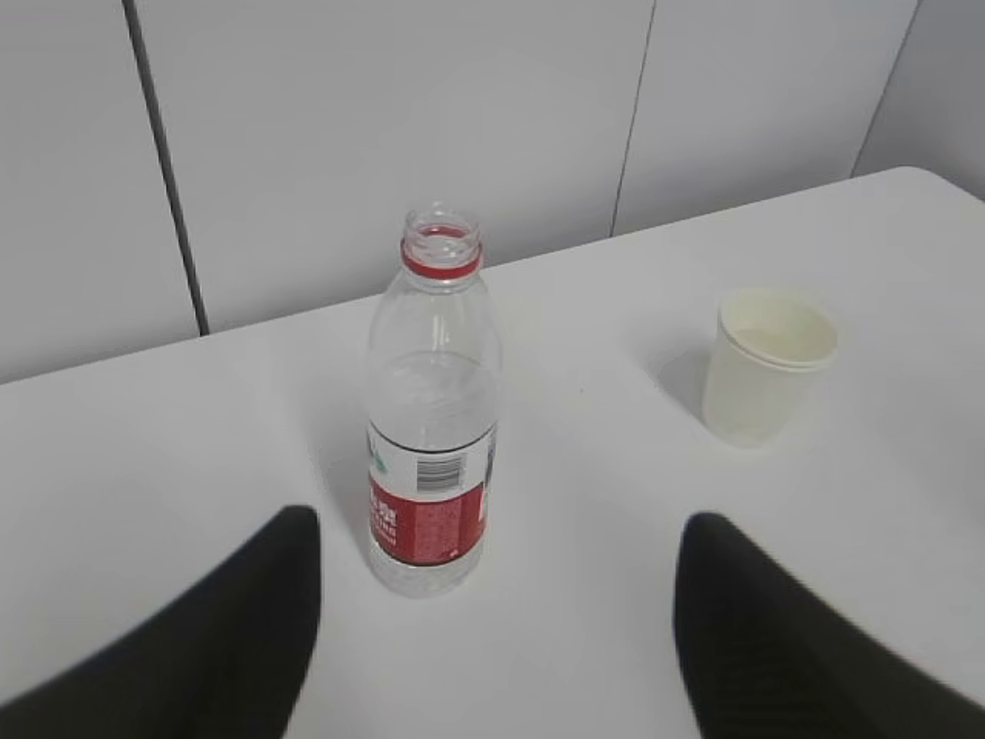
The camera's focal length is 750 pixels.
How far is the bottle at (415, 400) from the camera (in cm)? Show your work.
True size ~ 5.8 cm
Edge pixels: (365, 400), (497, 400)
Apparent size = 497 - 365 = 132 px
Depth = focal length * true size / apparent size = 750 * 5.8 / 132 = 33.0 cm
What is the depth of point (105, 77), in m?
0.45
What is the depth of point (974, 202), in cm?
80.7
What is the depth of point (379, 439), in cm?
33.8
